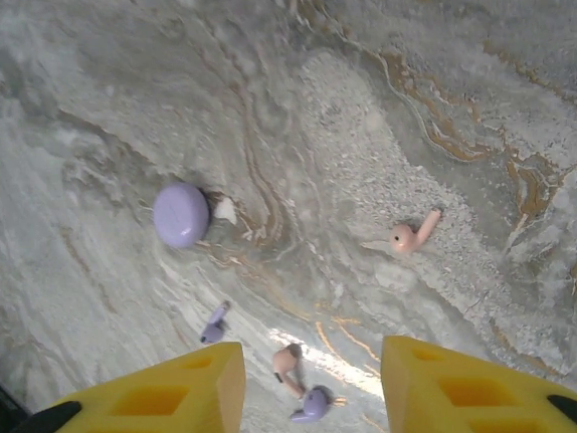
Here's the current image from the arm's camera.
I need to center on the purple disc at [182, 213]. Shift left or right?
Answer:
Left
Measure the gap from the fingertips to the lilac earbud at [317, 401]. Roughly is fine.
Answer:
Approximately 18cm
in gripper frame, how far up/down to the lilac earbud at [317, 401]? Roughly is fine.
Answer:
15cm down
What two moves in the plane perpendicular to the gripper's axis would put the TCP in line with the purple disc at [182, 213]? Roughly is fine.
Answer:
9cm left, 6cm down
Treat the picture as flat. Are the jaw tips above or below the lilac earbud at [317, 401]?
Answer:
Above
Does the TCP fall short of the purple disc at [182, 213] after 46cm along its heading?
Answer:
No
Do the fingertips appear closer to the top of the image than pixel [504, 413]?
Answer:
Yes
